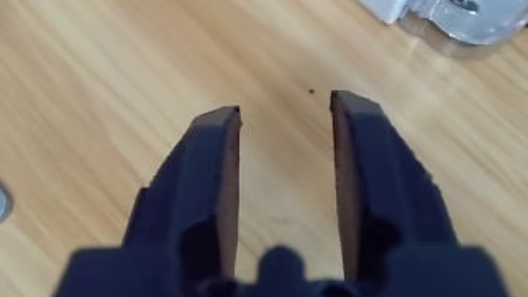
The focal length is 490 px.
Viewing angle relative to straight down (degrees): 14°
